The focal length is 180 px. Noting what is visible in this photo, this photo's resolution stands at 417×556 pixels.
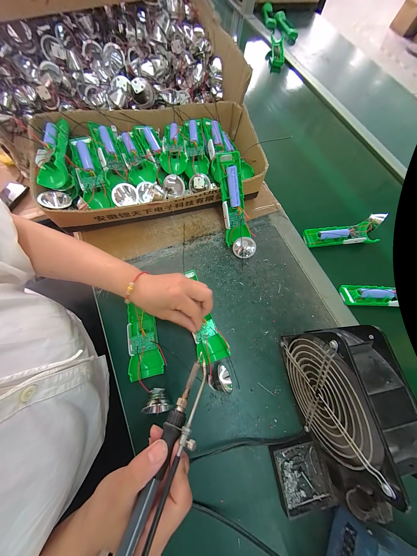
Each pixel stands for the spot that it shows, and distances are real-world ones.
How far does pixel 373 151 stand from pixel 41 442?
86.1 centimetres

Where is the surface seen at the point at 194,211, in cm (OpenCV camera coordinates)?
(-3.1, -14.4, 39.3)

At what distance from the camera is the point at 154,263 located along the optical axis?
358mm

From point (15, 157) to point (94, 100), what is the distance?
0.19 meters

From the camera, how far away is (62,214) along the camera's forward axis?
28.5cm

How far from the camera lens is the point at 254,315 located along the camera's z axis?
335mm

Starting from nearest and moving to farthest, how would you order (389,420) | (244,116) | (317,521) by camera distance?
(389,420), (317,521), (244,116)

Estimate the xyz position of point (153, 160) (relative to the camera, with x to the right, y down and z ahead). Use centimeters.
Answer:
(-10.3, -22.2, 34.1)

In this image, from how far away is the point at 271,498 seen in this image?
9.59 inches

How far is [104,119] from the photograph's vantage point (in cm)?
34.5

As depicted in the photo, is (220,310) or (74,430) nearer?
(74,430)

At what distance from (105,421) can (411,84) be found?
2.45m

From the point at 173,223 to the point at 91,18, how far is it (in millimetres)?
391

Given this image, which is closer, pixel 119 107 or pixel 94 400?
pixel 94 400

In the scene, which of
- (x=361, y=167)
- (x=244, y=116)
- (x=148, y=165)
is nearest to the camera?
(x=148, y=165)

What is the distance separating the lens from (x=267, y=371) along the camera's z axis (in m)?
0.30

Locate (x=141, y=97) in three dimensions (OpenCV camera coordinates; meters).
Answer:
(-0.134, -0.362, 0.363)

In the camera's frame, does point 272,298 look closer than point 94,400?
No

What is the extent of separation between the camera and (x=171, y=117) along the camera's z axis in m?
0.39

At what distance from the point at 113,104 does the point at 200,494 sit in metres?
0.67

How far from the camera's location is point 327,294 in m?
0.35

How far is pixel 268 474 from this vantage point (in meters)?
0.26

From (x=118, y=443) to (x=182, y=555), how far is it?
197mm
